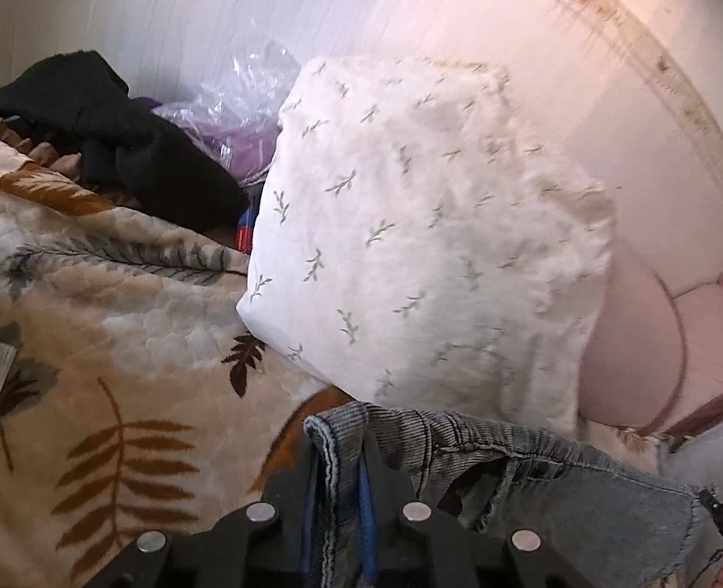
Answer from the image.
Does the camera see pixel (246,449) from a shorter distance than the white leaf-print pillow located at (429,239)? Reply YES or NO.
YES.
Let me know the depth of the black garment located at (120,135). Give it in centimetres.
~27.0 centimetres.
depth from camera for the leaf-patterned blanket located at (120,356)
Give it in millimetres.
~227 millimetres.
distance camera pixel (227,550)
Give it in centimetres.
~5.4 centimetres.
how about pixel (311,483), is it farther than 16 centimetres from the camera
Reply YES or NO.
NO.
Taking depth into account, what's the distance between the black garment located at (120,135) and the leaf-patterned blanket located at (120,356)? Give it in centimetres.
~21.8 centimetres.
